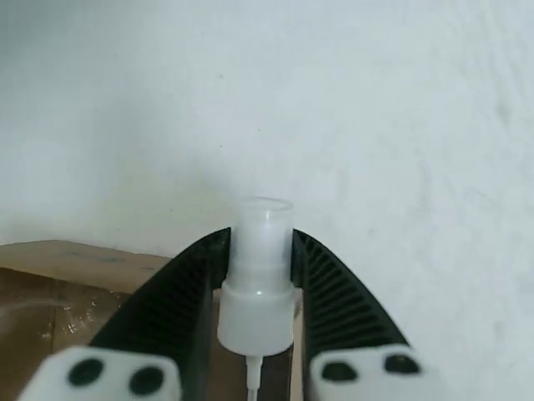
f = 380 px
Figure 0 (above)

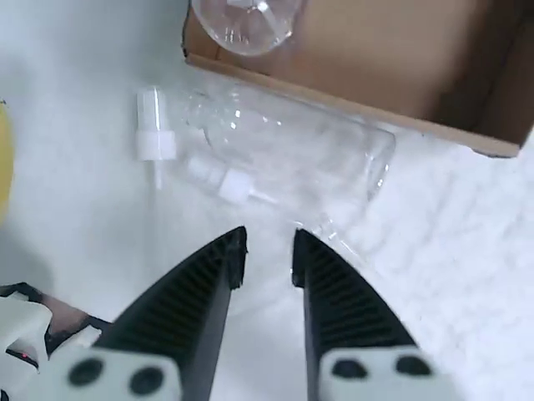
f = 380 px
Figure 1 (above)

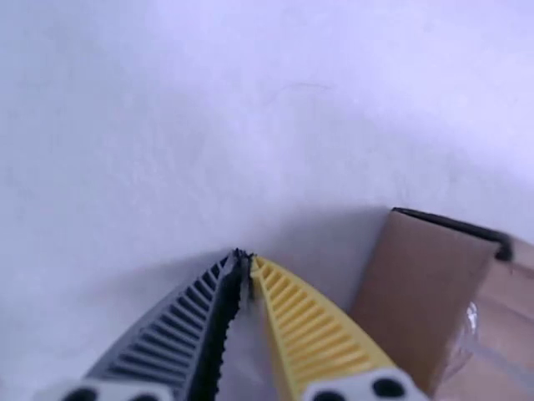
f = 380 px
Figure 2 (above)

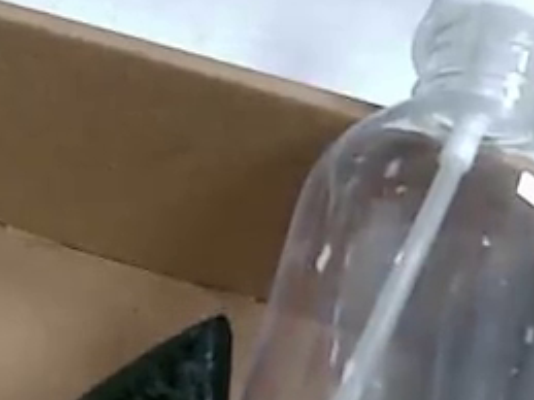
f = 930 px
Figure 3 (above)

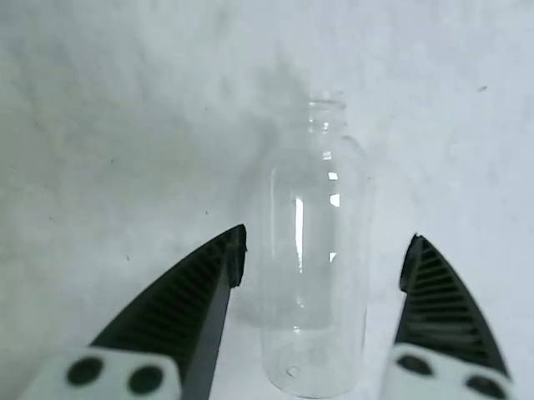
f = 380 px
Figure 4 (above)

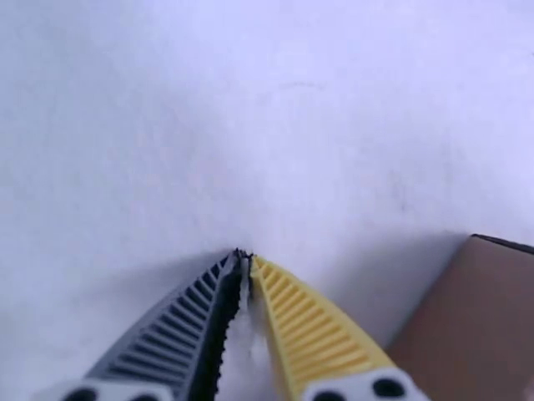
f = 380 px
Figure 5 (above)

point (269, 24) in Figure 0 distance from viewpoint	19.7 cm
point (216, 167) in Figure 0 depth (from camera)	20.1 cm
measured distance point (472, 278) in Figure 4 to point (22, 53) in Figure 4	21.0 cm
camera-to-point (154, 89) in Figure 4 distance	14.9 cm
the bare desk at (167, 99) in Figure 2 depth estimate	13.6 cm
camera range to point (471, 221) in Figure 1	22.3 cm
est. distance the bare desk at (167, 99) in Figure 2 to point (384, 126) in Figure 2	8.2 cm
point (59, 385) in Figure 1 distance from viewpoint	7.1 cm
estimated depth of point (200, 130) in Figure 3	17.1 cm
